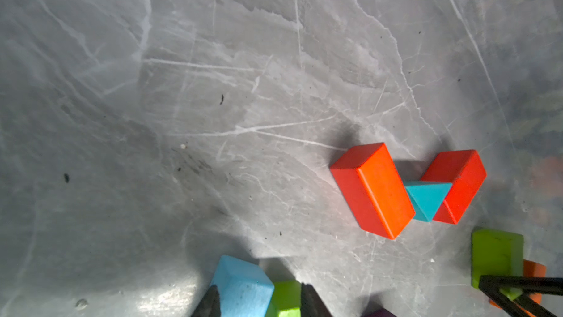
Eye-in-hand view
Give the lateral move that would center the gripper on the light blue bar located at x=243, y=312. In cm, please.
Estimate: 1.2 centimeters to the left.
